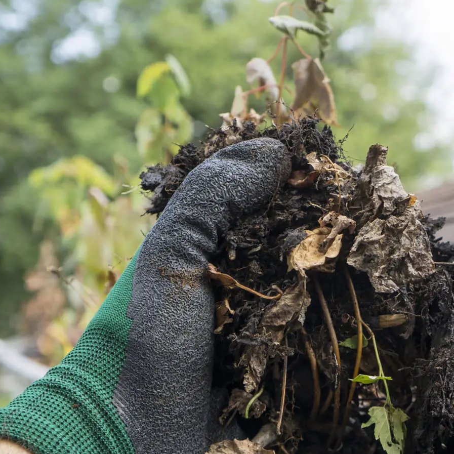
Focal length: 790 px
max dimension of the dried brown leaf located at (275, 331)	59 mm
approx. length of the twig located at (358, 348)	81 mm
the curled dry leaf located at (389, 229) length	70 mm
